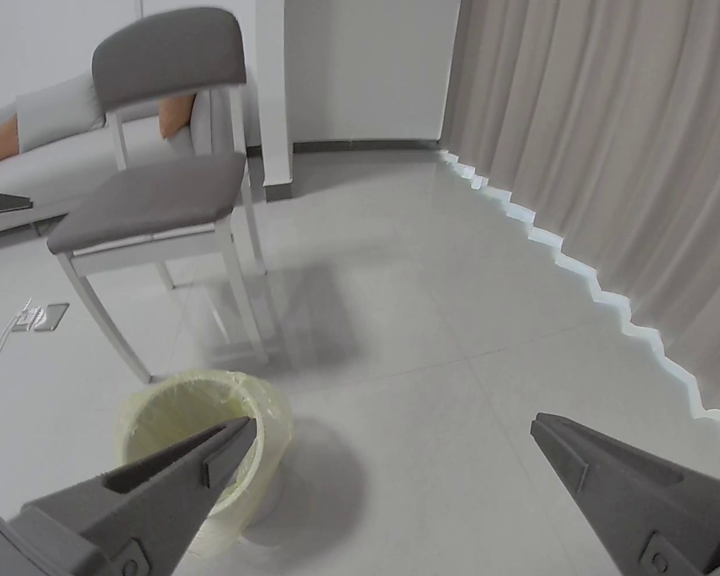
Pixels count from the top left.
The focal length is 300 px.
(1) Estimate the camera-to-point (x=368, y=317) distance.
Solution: 88.9 centimetres.
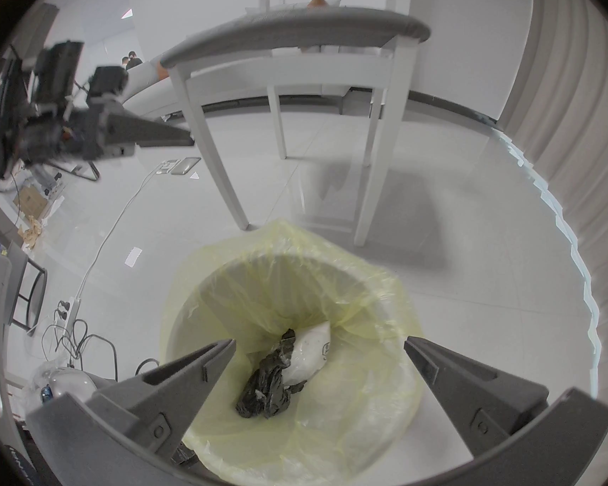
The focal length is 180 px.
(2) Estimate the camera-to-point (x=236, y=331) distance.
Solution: 21.0 centimetres.
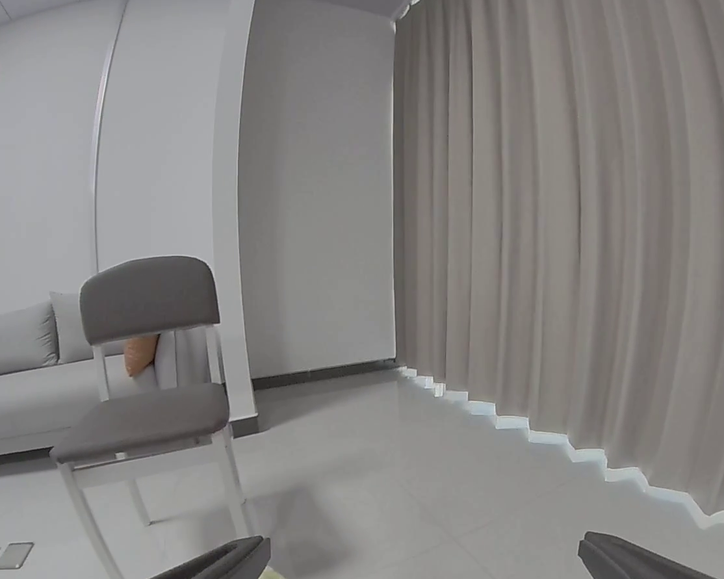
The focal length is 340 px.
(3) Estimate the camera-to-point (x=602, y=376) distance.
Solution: 102.6 centimetres.
